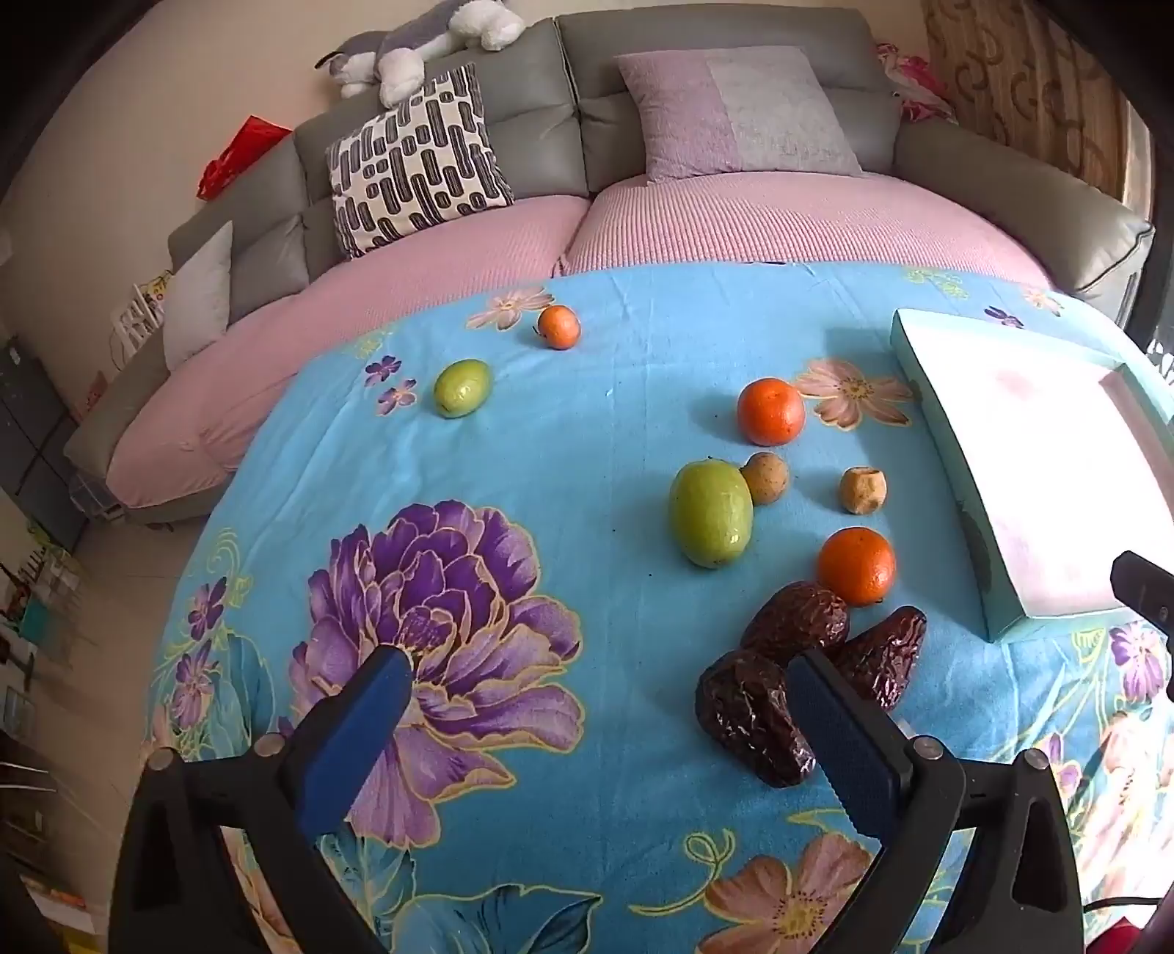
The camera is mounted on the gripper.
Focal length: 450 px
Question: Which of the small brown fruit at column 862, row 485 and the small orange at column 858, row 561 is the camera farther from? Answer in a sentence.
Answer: Of the small brown fruit at column 862, row 485 and the small orange at column 858, row 561, the one sitting further away is the small brown fruit.

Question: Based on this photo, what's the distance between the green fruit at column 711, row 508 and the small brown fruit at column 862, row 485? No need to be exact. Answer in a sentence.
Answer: The vector from the green fruit at column 711, row 508 to the small brown fruit at column 862, row 485 has a length of 8 cm.

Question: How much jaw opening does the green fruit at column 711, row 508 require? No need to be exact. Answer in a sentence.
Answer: Side to side, the width of the green fruit at column 711, row 508 is about 4 cm.

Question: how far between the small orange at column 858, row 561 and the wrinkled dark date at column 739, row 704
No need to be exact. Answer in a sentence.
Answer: Measured point to point, the small orange at column 858, row 561 and the wrinkled dark date at column 739, row 704 are 8 cm apart.

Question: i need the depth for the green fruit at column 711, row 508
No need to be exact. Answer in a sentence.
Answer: The green fruit at column 711, row 508 appears at a camera distance of 19 cm.

